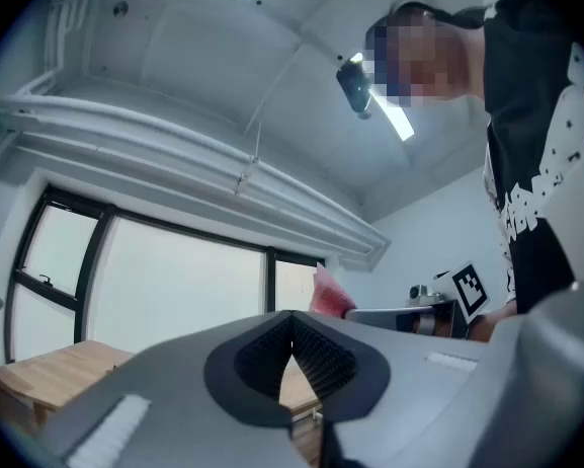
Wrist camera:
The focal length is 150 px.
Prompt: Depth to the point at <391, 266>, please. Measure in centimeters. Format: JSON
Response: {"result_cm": 216}

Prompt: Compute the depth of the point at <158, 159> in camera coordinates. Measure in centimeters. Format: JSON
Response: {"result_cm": 81}

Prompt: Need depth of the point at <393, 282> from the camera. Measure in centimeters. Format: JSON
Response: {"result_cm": 205}

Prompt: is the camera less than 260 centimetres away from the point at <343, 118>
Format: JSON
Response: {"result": true}

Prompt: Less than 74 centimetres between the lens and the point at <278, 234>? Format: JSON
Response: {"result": false}

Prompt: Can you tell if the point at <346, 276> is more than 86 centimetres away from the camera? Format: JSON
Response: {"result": true}

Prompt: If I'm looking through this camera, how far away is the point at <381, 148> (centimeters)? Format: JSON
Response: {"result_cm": 206}

